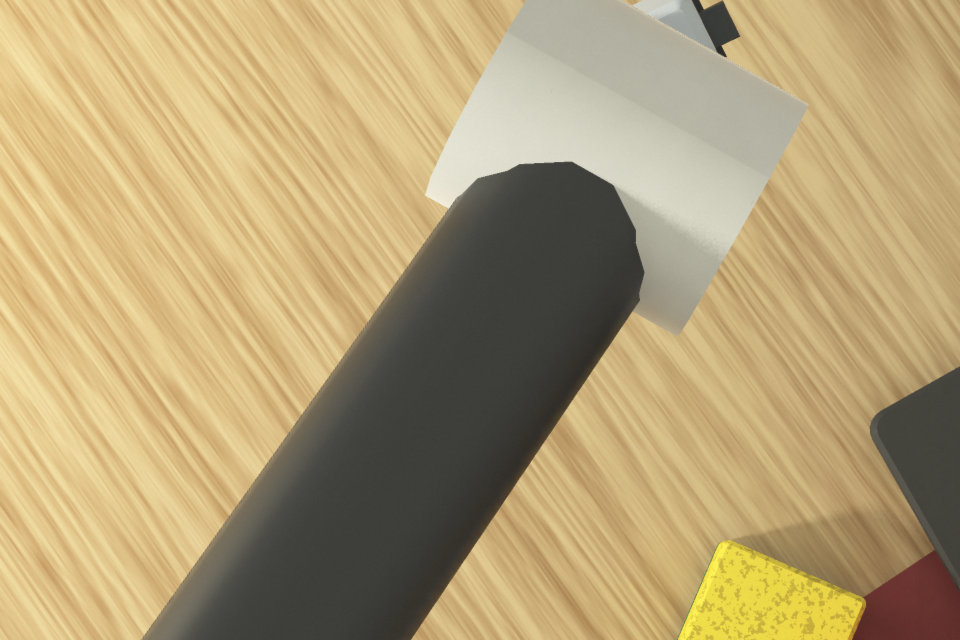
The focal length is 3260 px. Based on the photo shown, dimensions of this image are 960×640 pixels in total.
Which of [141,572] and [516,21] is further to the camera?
[141,572]

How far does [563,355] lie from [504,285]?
2.8cm

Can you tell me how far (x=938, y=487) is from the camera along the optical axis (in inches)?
55.54

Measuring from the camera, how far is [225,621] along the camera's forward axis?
0.909 m

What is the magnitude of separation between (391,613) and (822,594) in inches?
19.36

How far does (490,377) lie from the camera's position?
3.099 feet

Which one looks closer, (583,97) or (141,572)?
(583,97)

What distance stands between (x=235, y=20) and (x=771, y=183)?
0.811ft

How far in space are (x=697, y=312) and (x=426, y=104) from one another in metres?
0.150

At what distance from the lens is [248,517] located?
93.1 centimetres

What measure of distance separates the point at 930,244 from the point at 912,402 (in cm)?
7.2

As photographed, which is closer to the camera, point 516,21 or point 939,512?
point 516,21

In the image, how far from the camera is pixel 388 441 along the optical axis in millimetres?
932

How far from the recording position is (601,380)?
142.8 centimetres

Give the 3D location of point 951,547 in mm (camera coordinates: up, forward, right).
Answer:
(-98, 1408, 204)

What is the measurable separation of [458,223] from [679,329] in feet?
0.259

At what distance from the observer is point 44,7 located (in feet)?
4.730

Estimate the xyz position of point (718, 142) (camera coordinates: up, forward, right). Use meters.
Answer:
(0.053, 0.970, 0.071)

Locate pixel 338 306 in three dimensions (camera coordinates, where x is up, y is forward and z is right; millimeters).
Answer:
(6, 1431, -62)

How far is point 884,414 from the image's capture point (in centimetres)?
141.3

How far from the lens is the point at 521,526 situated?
1.423 metres
